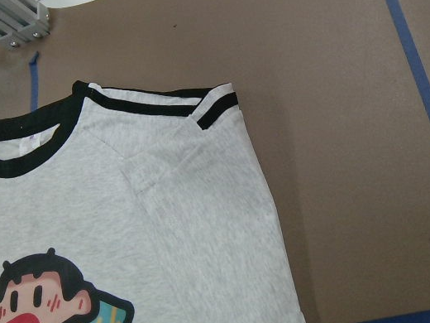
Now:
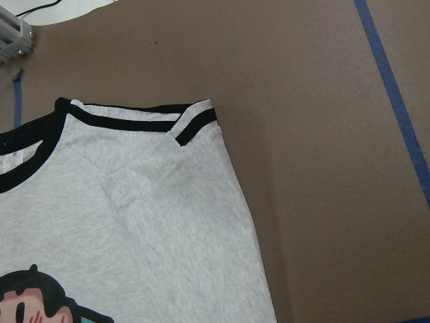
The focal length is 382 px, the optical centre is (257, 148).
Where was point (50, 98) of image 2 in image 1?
[67, 81]
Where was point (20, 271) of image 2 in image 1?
[37, 254]
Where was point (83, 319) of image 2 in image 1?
[101, 303]
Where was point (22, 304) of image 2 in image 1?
[40, 287]
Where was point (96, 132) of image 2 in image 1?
[114, 116]
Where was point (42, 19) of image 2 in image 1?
[57, 3]
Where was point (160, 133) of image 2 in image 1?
[180, 117]
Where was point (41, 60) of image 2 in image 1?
[58, 44]
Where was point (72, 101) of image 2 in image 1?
[90, 84]
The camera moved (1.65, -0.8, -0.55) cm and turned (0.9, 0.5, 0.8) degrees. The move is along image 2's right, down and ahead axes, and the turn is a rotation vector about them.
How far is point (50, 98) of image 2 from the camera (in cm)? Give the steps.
Match in image 1: (67, 81)
Lens distortion: small
Without the rotation = (67, 81) rotated by (-0.9, -0.5, -0.8) degrees = (62, 90)
Parallax in x = 62 - 50 = 12 px
Pixels from centre = 62 - 257 = -195 px
Depth = (focal length · move right - pixels from centre · move ahead) / parallax = (382 · 1.65 - (-195) · (-0.55)) / 12 = (630.3 - 107.25) / 12 = 523.05 / 12 = 43.6 cm
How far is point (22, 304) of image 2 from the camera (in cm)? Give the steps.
Match in image 1: (40, 287)
Lens distortion: small
Without the rotation = (40, 287) rotated by (-0.9, -0.5, -0.8) degrees = (36, 298)
Parallax in x = 36 - 22 = 14 px
Pixels from centre = 36 - 257 = -221 px
Depth = (focal length · move right - pixels from centre · move ahead) / parallax = (382 · 1.65 - (-221) · (-0.55)) / 14 = (630.3 - 121.55) / 14 = 508.75 / 14 = 36.3 cm
